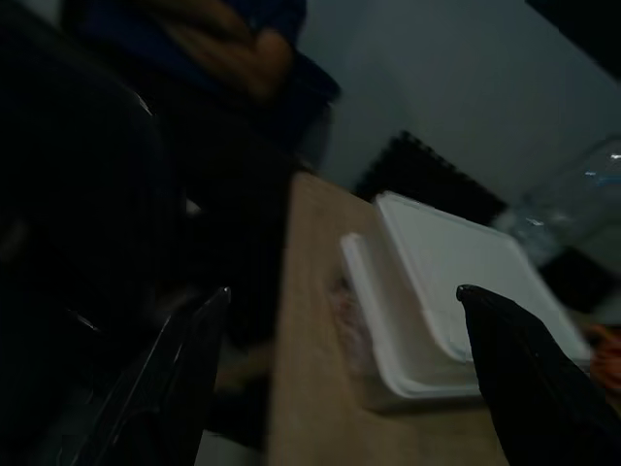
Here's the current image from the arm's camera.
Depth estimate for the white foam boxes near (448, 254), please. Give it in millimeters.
Approximately 357 mm.

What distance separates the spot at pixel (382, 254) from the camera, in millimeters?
About 345 mm.

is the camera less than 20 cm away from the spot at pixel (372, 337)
no

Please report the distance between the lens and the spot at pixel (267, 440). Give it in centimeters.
Roughly 27.1 cm.

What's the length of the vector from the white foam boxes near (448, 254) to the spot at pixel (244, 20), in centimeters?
Around 73.5 cm.

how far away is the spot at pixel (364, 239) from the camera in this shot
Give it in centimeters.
The spot at pixel (364, 239) sits about 38.1 cm away.

